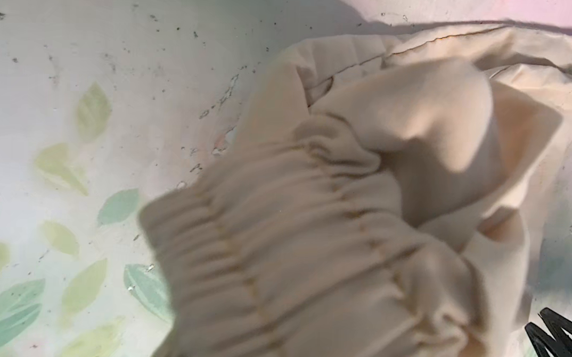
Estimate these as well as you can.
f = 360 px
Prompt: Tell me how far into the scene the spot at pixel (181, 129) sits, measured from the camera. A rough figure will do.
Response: 24 cm

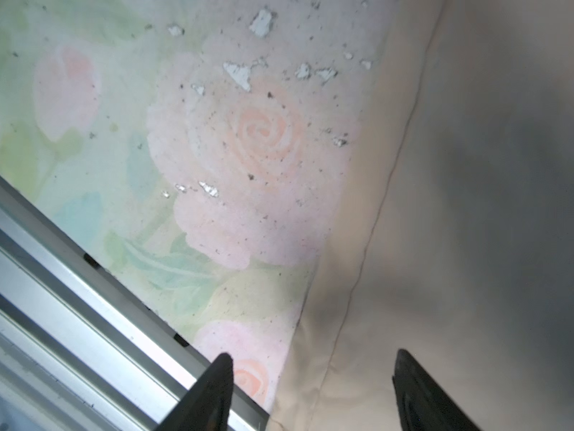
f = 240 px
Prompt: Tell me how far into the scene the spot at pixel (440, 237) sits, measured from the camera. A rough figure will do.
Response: 12 cm

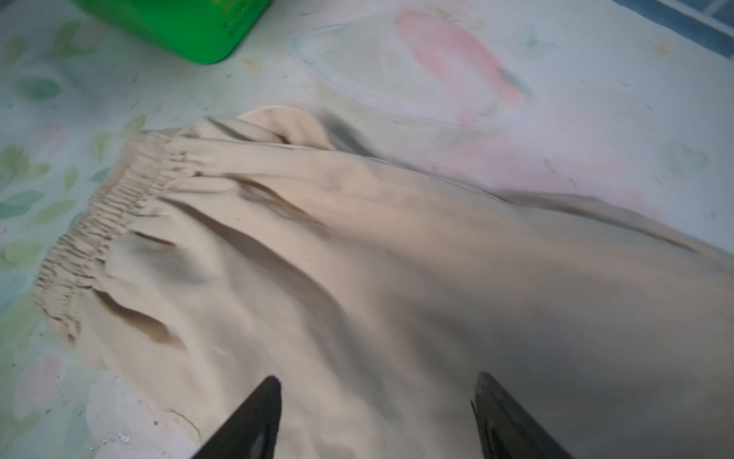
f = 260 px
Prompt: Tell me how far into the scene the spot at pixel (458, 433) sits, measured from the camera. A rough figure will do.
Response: 17 cm

